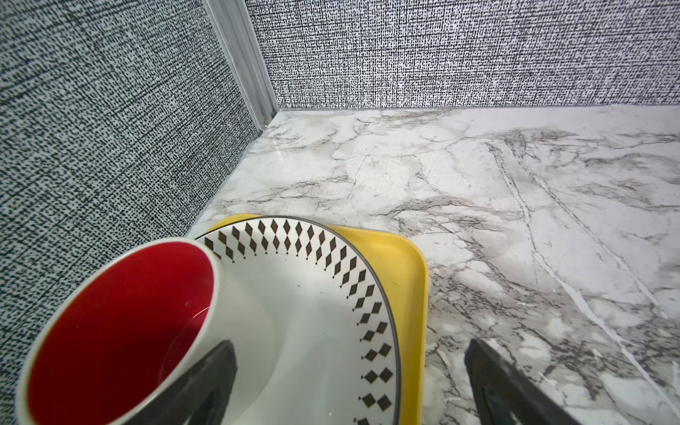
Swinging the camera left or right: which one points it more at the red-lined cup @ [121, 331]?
Left.
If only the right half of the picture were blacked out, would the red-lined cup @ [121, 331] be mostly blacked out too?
No.
